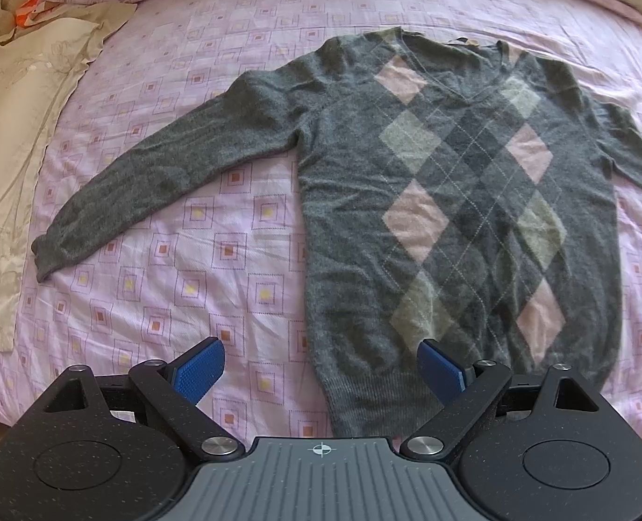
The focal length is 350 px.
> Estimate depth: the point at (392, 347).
0.309 metres
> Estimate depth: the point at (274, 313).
0.331 metres
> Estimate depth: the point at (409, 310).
0.313 metres
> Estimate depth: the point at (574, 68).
0.389 metres
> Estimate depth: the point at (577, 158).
0.342 metres
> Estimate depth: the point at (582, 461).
0.045 metres
